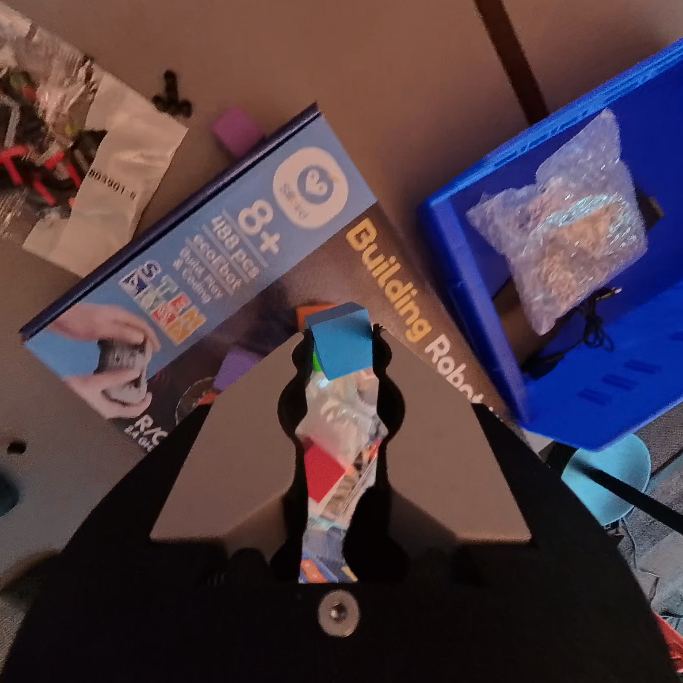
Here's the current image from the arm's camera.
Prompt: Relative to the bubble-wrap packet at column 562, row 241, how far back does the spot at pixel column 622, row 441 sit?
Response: 932 millimeters

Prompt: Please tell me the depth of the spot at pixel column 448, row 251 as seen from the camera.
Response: 260 millimeters

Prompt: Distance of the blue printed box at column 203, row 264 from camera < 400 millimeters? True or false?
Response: True

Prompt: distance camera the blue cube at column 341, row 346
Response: 150 millimeters

